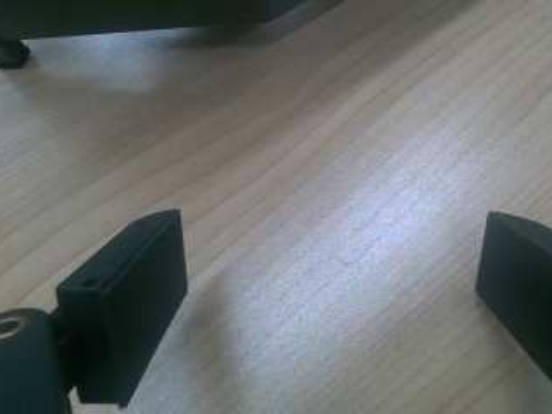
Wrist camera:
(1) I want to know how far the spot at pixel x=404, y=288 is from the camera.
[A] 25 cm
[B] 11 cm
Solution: B
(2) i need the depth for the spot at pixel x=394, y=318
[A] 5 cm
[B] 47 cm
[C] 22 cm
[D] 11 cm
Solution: D
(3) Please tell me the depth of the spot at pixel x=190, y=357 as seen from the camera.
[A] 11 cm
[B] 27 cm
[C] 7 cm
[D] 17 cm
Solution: A
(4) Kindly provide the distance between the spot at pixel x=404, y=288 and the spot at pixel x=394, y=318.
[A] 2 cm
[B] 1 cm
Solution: B
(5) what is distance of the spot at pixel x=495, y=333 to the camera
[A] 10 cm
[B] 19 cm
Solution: A
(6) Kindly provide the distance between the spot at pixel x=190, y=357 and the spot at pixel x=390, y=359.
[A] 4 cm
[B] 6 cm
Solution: B
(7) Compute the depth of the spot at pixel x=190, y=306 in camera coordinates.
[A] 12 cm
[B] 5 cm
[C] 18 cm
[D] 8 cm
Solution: A
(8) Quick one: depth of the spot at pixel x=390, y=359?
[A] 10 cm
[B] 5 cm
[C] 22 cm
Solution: A
